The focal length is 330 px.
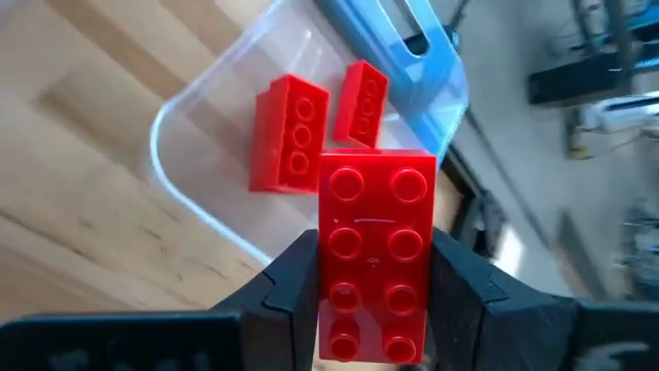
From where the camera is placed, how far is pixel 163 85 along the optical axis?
0.622 feet

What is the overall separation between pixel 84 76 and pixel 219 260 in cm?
12.3

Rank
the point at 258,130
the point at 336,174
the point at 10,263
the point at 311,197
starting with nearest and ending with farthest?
1. the point at 336,174
2. the point at 10,263
3. the point at 258,130
4. the point at 311,197

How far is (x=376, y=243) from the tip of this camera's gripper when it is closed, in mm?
20

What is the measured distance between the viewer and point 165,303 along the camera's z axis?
18.9cm

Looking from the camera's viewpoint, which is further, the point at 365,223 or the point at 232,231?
the point at 232,231

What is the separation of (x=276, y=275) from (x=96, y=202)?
146 millimetres

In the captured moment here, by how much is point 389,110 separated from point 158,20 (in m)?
0.199

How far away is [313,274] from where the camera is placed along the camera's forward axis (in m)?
0.084

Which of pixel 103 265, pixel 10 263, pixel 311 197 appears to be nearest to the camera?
pixel 10 263

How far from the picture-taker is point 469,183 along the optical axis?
0.370 metres

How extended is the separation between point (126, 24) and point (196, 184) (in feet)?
0.309

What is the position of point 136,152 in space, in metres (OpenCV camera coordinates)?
(-0.108, -0.019, 0.180)

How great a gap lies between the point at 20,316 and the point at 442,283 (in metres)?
0.185

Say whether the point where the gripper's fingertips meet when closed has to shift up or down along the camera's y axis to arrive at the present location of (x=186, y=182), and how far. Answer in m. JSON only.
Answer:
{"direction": "up", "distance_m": 0.020}

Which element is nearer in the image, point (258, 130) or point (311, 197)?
point (258, 130)

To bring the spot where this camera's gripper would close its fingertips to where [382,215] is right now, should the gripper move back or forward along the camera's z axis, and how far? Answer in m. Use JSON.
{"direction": "back", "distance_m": 0.020}

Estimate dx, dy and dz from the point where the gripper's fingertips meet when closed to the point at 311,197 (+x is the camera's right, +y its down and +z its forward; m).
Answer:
(-0.029, -0.010, 0.148)

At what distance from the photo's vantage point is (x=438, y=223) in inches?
14.21

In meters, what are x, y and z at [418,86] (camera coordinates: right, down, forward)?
(0.071, -0.086, 0.285)

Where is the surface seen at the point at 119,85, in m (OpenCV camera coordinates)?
(-0.115, -0.054, 0.176)

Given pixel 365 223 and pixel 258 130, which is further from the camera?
pixel 258 130

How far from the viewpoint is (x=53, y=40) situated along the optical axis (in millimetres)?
158

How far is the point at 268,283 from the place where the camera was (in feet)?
0.226

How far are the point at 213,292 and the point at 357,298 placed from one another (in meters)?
0.147

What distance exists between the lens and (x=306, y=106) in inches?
7.55

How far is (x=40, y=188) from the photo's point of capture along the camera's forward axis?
0.506ft
